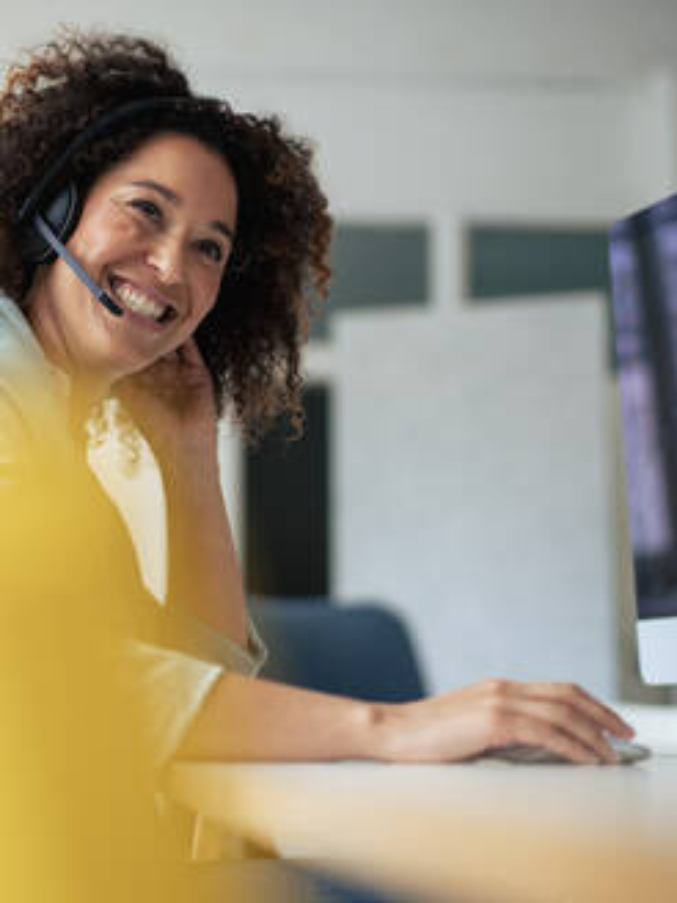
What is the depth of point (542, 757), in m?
0.797
